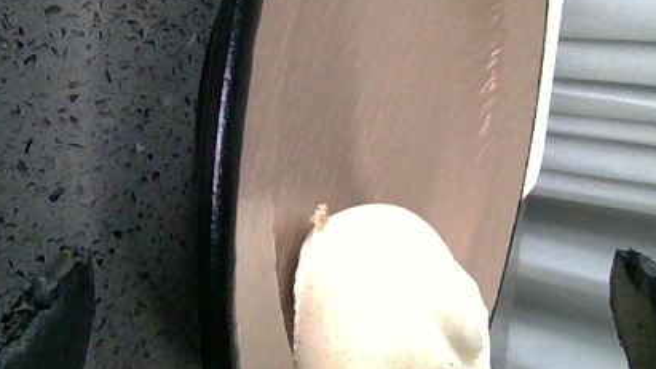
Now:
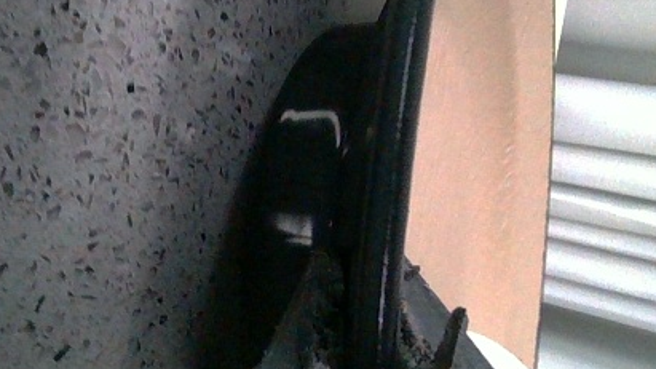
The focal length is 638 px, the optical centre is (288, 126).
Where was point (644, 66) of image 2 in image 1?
out of view
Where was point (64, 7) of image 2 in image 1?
out of view
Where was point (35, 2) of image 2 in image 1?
out of view
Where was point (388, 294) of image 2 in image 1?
on the gripper
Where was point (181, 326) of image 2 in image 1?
[174, 184]
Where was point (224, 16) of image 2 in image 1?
out of view
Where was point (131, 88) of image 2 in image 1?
out of view
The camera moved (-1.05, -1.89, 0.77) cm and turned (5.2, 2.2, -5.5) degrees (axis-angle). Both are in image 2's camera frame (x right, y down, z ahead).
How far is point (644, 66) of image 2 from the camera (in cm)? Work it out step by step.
Same point in image 1: out of view, so can't triangulate
Estimated depth ≈ 58.4 cm
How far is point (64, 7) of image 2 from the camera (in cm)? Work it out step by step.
Same point in image 1: out of view, so can't triangulate
Estimated depth ≈ 9.4 cm
